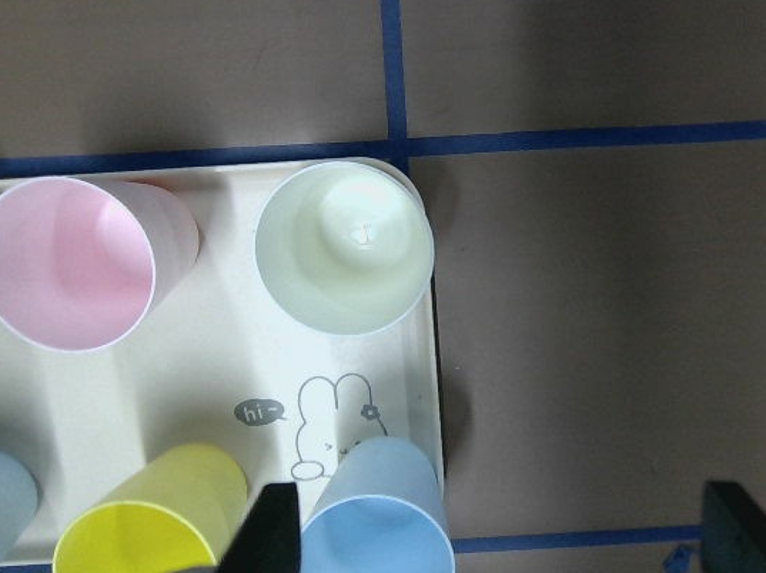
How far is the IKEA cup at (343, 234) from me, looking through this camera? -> approx. 36.4 centimeters
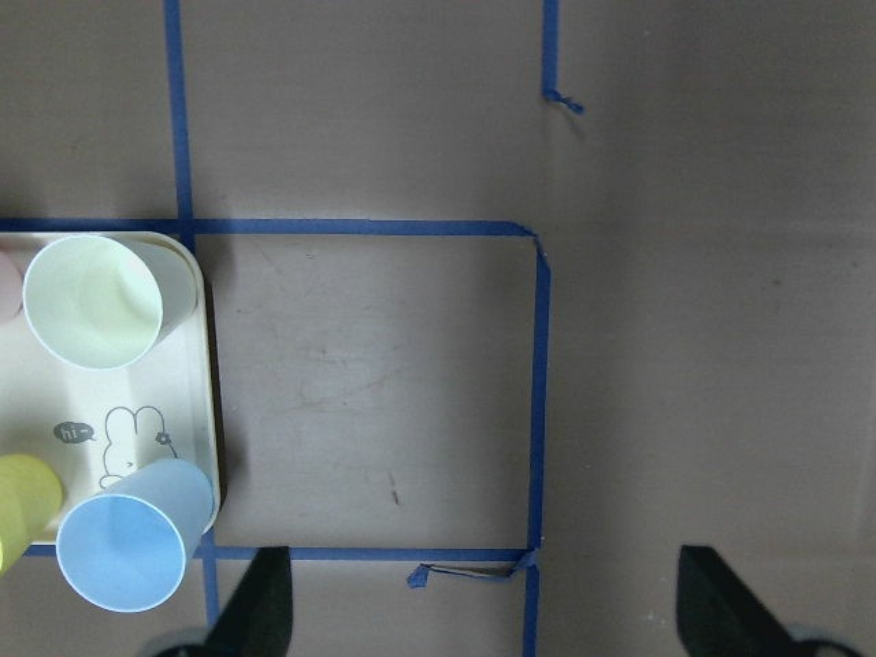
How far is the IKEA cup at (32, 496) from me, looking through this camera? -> approx. 42.0 centimeters
